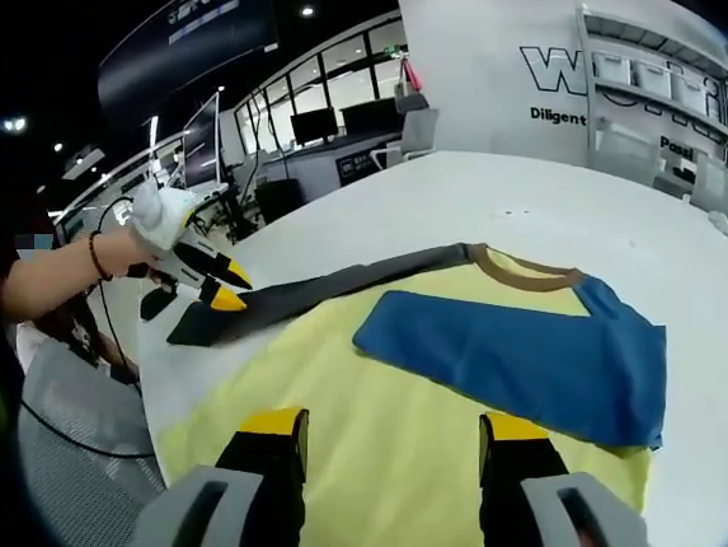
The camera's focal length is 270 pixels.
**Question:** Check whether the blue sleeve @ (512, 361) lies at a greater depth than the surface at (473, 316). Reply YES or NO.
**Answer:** NO

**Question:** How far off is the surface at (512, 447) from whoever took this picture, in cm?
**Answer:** 6.5

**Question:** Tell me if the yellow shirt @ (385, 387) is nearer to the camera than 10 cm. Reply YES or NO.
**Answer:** NO

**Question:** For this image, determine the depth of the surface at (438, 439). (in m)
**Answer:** 0.147

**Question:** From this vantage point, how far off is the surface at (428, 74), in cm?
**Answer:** 213.6

